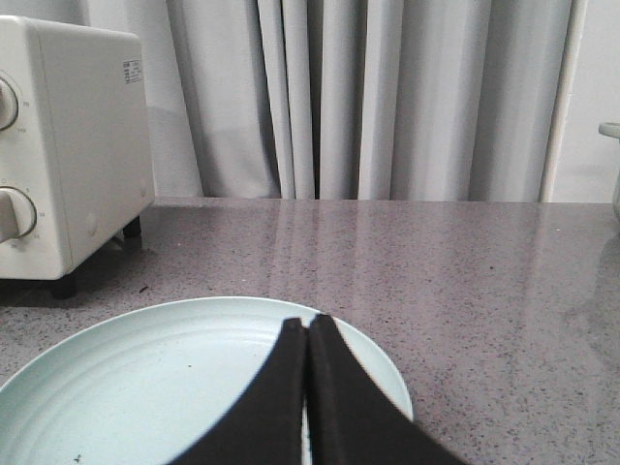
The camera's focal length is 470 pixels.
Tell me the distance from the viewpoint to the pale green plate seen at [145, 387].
About 10.6 inches

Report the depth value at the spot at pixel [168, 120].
About 25.1 inches

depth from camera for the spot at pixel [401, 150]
About 27.2 inches

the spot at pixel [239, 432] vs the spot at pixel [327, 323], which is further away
The spot at pixel [327, 323]

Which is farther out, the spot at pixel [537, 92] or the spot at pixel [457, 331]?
The spot at pixel [537, 92]

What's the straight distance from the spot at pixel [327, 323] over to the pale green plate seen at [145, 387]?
About 8.0 inches

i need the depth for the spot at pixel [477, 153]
About 27.4 inches

